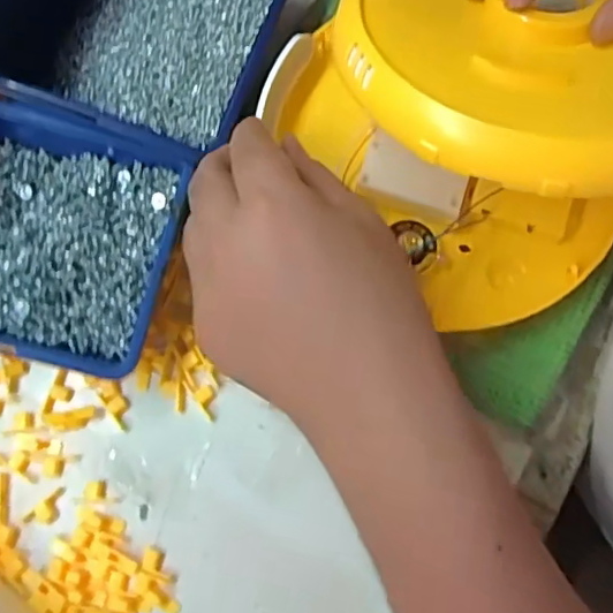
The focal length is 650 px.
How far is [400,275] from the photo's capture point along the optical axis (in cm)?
25.6

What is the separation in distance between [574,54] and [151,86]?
215 mm

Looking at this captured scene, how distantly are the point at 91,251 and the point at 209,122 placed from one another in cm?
9.2

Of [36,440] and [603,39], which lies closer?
[603,39]

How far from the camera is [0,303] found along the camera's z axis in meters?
0.331

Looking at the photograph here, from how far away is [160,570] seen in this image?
34.9cm

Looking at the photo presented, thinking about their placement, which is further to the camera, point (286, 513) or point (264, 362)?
point (286, 513)

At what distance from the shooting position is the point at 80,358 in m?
0.325

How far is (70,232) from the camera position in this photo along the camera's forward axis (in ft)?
1.114

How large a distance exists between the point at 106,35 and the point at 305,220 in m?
0.212

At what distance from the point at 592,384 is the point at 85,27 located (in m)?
0.364

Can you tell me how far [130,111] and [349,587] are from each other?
0.264 metres

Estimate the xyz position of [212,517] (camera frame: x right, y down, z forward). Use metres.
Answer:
(-0.048, 0.103, 0.356)

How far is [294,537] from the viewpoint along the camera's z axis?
0.349m

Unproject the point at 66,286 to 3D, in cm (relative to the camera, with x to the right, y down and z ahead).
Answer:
(-12.3, -1.3, 33.6)

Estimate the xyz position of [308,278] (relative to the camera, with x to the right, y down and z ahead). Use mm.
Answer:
(0, -12, 238)

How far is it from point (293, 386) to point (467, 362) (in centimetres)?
12.6

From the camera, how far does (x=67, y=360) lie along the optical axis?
0.323 meters

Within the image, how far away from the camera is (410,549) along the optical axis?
0.256 metres

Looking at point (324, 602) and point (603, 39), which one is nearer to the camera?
point (603, 39)

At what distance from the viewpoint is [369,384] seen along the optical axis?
0.240 m
